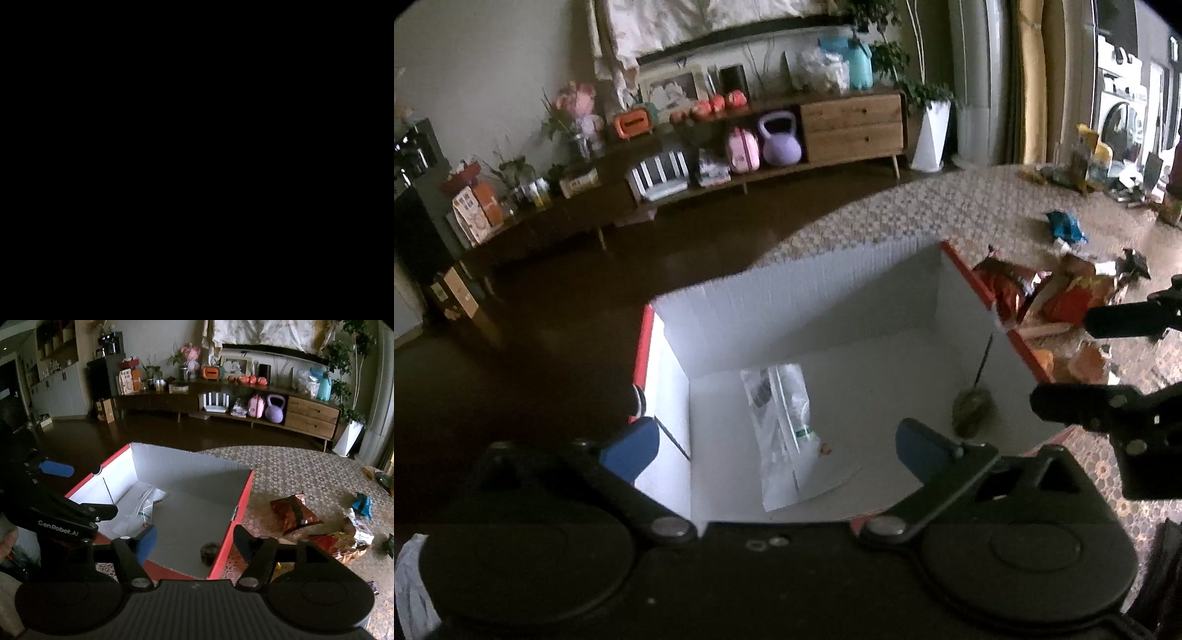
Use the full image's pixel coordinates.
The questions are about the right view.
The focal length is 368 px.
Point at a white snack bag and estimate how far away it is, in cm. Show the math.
Position in the image: (783, 433)
Opposite edges: (790, 363), (813, 498)
Apparent span = sqrt((813 - 790)^2 + (498 - 363)^2) = 137 px
Actual span ≈ 11.3 cm
Distance from the camera = focal length * actual span / apparent span = 368 * 11.3 / 137 = 30.4 cm
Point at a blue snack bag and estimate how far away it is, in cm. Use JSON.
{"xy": [1063, 225], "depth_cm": 43.3}
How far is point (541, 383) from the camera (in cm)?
118.2
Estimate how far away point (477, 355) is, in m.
1.380
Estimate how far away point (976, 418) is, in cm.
27.1
